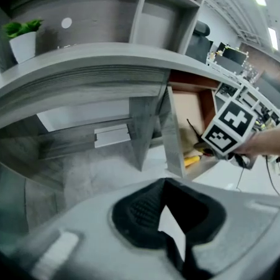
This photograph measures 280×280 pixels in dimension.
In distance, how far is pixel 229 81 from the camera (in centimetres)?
13.7

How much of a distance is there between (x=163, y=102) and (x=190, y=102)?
4.86 inches

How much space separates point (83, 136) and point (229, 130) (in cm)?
61.6

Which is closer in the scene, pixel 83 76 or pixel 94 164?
pixel 83 76

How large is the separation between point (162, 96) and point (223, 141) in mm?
162

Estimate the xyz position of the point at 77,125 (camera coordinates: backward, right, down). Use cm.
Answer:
(-61.1, -43.4, -9.4)

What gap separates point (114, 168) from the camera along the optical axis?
0.726 metres

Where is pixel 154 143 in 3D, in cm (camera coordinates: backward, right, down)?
(-41.0, 6.5, 1.7)

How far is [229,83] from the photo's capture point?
140 millimetres

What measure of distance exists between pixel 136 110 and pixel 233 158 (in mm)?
397

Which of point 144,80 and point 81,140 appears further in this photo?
point 81,140

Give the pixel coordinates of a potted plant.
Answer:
[22, 36]

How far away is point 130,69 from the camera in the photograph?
131mm

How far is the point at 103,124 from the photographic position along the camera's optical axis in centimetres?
56.1

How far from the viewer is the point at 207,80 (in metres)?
0.187

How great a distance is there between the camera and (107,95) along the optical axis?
16.1cm

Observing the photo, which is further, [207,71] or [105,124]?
[105,124]

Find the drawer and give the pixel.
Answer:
[174,130]

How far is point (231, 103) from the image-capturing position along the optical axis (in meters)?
0.099
